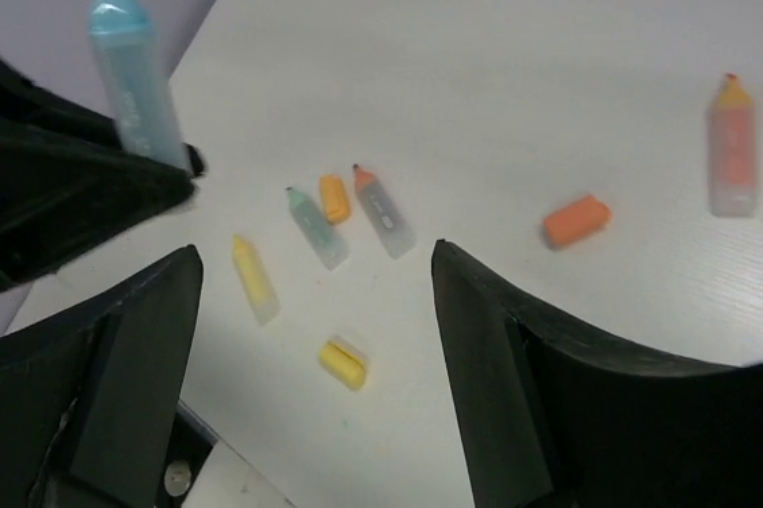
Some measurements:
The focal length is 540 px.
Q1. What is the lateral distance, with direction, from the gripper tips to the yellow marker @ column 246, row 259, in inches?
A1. Left by 3.2 inches

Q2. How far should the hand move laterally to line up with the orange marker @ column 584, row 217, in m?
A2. Right by 0.181 meters

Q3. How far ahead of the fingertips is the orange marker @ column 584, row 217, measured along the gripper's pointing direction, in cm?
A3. 14.1 centimeters

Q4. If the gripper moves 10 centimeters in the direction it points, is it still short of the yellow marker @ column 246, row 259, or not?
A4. Yes

